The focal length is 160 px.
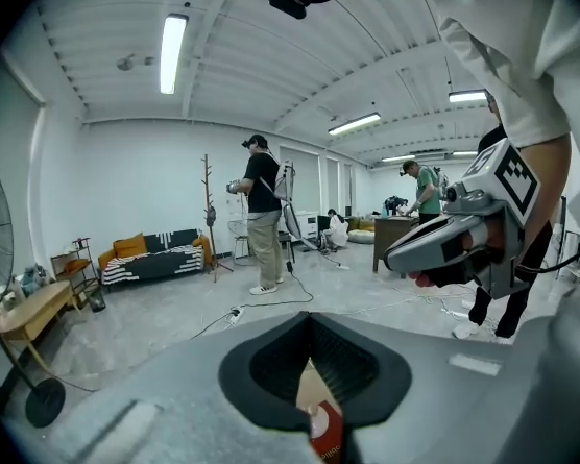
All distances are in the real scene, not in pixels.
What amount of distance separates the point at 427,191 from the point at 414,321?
4.612ft

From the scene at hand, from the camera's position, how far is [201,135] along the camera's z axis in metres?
2.526

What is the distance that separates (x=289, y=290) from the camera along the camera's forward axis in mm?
1679

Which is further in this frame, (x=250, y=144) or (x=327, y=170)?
(x=327, y=170)

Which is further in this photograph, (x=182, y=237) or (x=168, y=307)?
(x=182, y=237)

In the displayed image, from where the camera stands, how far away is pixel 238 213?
119.03 inches

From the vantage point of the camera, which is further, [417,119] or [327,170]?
[327,170]

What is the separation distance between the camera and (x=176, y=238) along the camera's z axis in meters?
2.430

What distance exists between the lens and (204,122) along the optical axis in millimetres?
2508

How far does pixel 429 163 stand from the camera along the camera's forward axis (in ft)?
12.922

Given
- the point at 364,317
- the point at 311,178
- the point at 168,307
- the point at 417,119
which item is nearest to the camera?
the point at 364,317

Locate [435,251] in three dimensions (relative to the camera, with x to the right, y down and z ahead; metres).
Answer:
(0.134, 0.018, 0.111)

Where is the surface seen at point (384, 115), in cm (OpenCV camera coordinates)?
(187.4, -244.5, 248.5)

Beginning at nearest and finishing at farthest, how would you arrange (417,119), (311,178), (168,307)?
(168,307) < (417,119) < (311,178)

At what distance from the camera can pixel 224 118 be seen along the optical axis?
101.16 inches

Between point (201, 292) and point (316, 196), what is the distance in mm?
3827

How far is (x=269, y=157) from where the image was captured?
1.463 metres

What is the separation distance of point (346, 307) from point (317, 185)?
3881 mm

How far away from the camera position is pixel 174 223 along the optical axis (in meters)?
2.446

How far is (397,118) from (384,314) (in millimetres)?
3762

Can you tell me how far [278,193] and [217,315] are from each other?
49.46 inches

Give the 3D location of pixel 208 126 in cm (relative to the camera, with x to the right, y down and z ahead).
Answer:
(-159.0, -200.5, 256.4)

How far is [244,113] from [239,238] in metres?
2.408
